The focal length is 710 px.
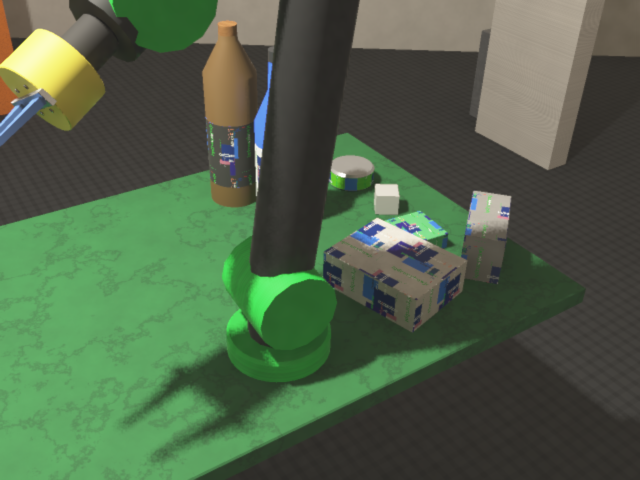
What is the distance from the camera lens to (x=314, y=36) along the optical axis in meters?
0.705

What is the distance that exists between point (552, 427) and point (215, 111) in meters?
1.209

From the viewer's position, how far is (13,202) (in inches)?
104.11

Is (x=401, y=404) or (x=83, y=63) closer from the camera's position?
(x=83, y=63)

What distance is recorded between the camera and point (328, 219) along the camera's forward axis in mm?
1228

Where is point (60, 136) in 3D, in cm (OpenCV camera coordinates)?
(-113.5, -45.3, 310.9)

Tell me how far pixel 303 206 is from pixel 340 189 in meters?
0.514

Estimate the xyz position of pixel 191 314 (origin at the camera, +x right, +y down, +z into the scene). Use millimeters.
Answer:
(-183, 106, 1010)

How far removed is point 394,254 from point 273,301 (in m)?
0.274

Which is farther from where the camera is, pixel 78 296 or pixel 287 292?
pixel 78 296

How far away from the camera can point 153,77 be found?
3.705 metres

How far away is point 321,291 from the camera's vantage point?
0.861 m

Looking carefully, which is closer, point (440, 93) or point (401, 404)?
point (401, 404)

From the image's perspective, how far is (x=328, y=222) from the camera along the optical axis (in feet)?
4.001

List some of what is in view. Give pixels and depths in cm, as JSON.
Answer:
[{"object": "cube", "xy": [386, 199], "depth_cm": 122.6}, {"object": "bottle", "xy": [231, 119], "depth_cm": 116.0}]

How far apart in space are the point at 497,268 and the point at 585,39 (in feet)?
6.309

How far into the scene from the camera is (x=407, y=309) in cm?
97.5

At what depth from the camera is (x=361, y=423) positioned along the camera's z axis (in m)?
1.799
